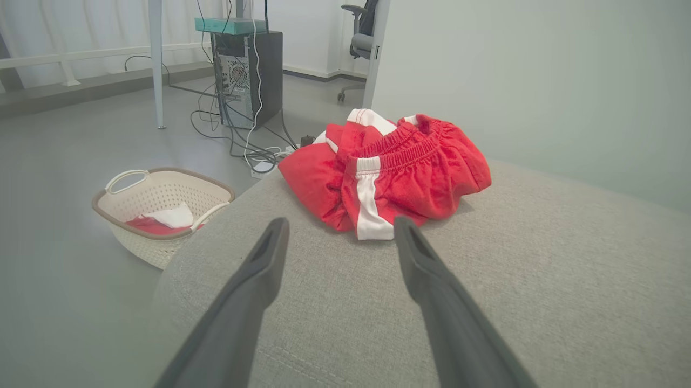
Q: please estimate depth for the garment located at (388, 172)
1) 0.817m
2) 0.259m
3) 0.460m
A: 2) 0.259m
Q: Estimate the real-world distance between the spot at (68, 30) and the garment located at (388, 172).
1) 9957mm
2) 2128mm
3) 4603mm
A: 2) 2128mm
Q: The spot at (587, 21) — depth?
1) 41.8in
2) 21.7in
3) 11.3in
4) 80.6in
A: 2) 21.7in
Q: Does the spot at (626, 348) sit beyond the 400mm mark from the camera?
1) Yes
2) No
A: 2) No
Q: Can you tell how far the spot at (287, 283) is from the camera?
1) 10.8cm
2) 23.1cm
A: 2) 23.1cm
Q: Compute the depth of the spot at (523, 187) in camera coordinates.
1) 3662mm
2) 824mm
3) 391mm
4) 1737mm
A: 3) 391mm
